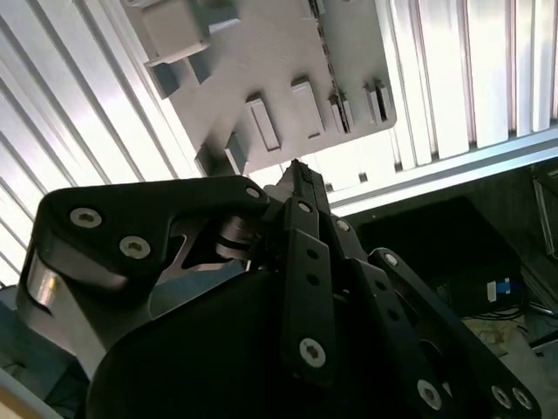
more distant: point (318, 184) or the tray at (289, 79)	tray at (289, 79)
